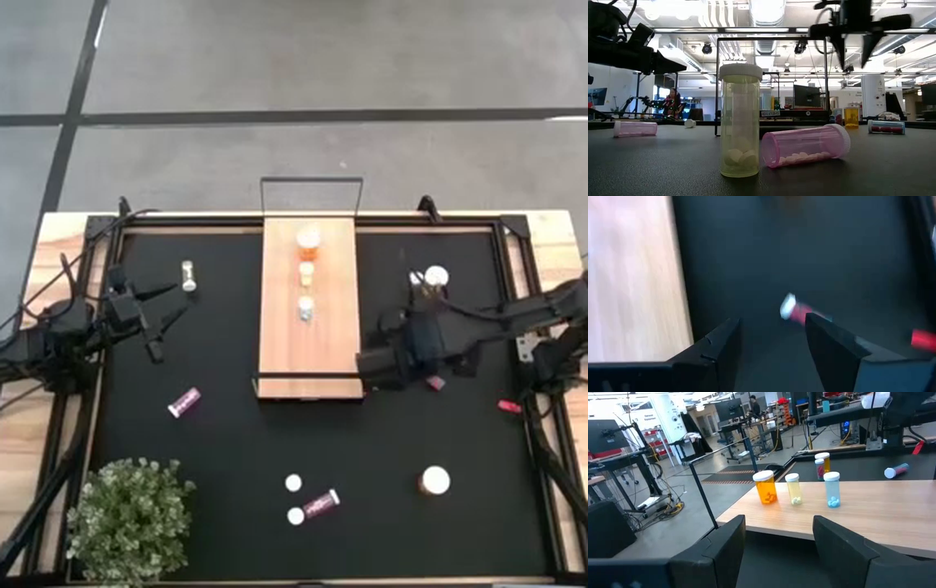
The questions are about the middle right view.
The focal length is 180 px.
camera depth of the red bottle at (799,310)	9.8in.
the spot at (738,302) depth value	9.8in.
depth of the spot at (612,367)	1.3in.
